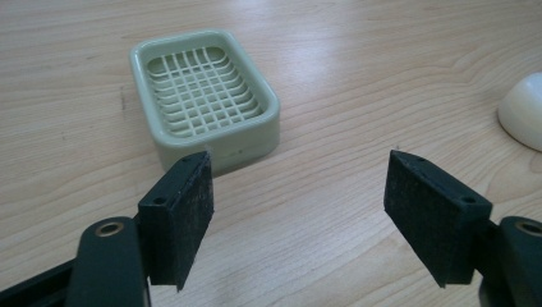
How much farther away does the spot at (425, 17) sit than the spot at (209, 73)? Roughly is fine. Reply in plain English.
Approximately 12 centimeters.
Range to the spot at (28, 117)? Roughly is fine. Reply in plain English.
I'd say 21 centimeters.
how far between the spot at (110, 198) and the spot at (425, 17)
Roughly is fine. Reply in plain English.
roughly 39 centimeters
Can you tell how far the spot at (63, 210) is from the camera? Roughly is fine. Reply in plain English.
16 centimeters, roughly.
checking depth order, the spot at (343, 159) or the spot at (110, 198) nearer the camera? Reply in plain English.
The spot at (110, 198) is closer to the camera.
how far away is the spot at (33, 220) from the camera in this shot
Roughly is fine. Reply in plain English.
Looks like 16 centimeters.
